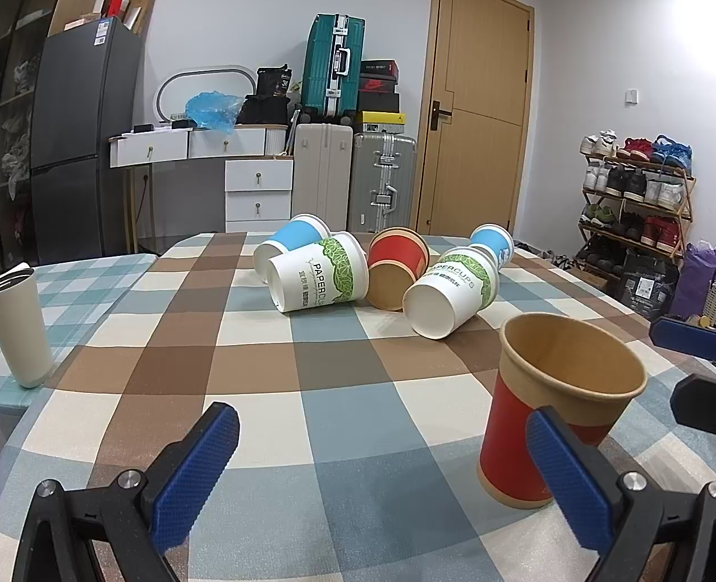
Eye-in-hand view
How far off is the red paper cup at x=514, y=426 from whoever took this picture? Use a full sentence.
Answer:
The image puts the red paper cup at x=514, y=426 at a depth of 12.7 centimeters.
